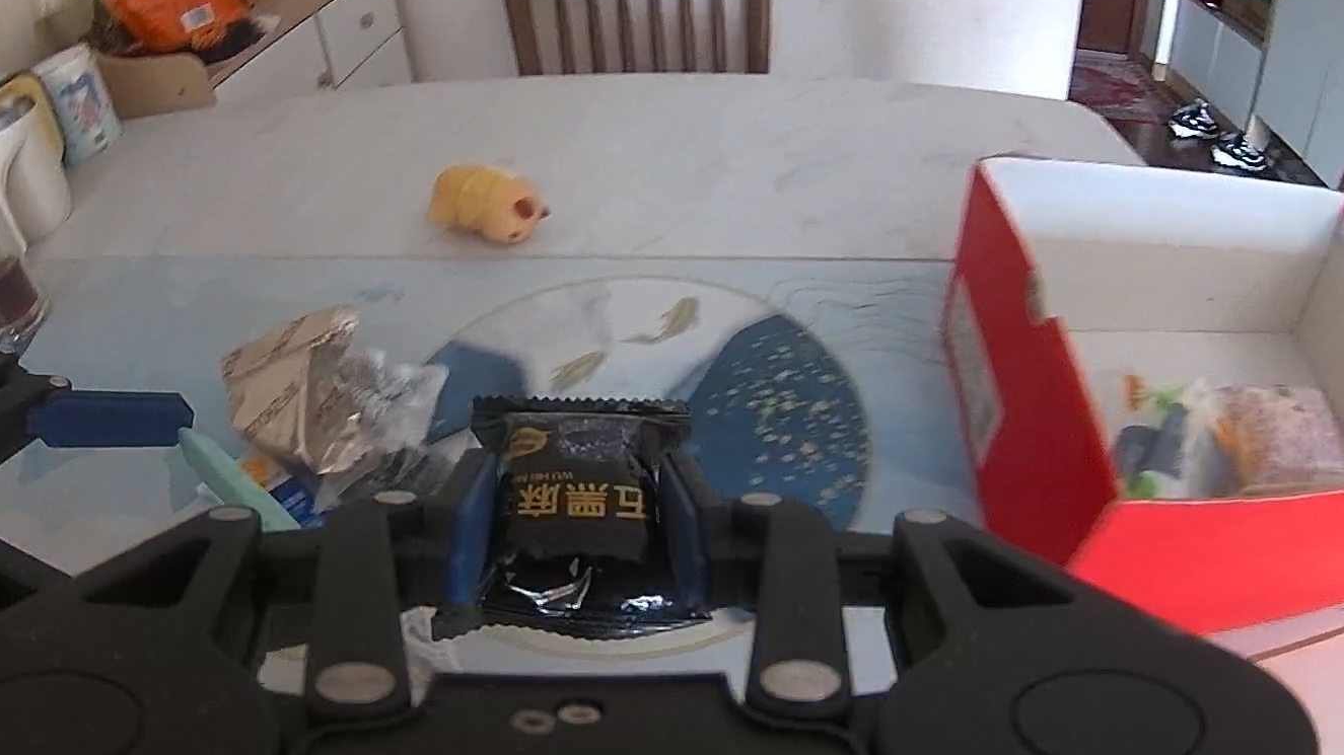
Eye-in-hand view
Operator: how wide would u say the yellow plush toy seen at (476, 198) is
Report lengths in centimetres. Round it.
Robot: 4 cm
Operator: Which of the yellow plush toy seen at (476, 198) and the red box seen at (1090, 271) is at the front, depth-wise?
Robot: the red box
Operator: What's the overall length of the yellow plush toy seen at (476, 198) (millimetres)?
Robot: 77 mm
